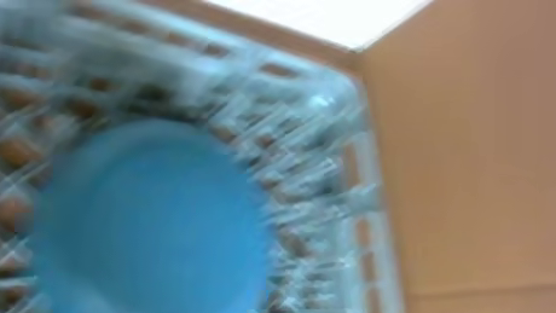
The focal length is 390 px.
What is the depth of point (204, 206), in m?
0.303
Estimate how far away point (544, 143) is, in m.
0.449
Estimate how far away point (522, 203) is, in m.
0.467
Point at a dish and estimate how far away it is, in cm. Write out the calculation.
Location: (151, 243)
Edge pixels: (34, 264), (268, 222)
Size in the image = sqrt((268 - 34)**2 + (264 - 222)**2) = 238 px
True size ~ 18.0 cm
Distance = focal length * true size / size in the image = 390 * 18.0 / 238 = 29.5 cm
